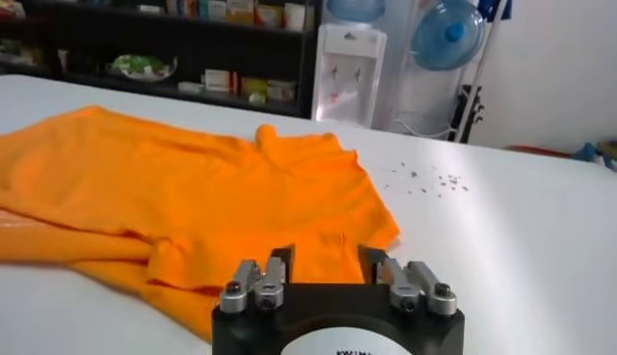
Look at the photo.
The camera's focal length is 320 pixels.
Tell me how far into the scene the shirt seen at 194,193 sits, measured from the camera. 37.5 cm
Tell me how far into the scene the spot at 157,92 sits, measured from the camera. 171.3 cm
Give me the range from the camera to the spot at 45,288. 24.8 cm
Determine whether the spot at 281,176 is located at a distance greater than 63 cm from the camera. no
